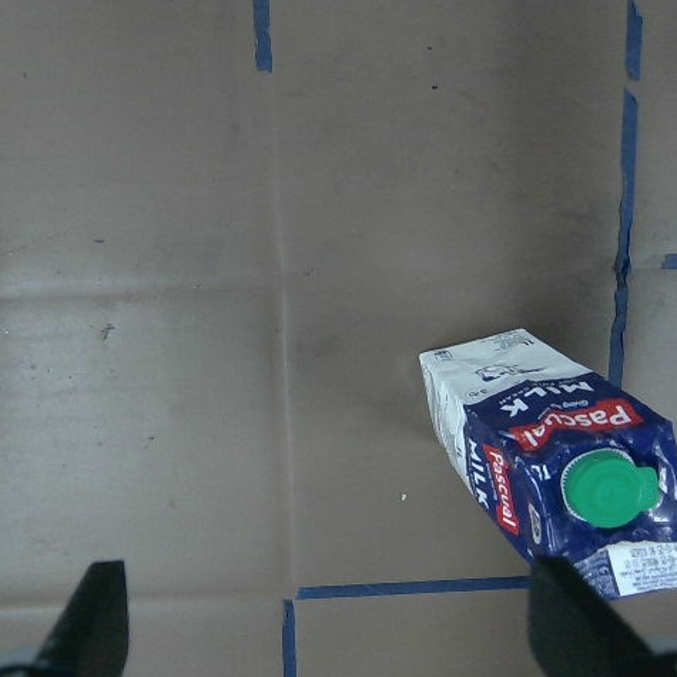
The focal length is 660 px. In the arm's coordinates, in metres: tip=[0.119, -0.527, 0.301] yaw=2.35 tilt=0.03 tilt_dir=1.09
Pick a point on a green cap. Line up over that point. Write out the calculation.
Green cap: pixel (606, 491)
Spot straight below the gripper: (288, 354)
Offset right in the picture ~ 0.127 m
Offset up in the picture ~ -0.026 m
Picture right, in the arm's axes = (cos(yaw), sin(yaw)) = (cos(2.35), sin(2.35)) = (-0.703, 0.711)
Picture up, in the arm's axes = (-sin(yaw), cos(yaw)) = (-0.711, -0.703)
Move = offset right * picture right + offset up * picture up = 0.127 * (-0.703, 0.711) + (-0.026) * (-0.711, -0.703) = (-0.071, 0.109) m
Target = tip + move = (0.119, -0.527) + (-0.071, 0.109) = (0.048, -0.418) m
Length of the move = sqrt((-0.071)**2 + 0.109**2) = 0.130 m
Lined up already (within 0.02 m)? 0.130 >= 0.02, so no
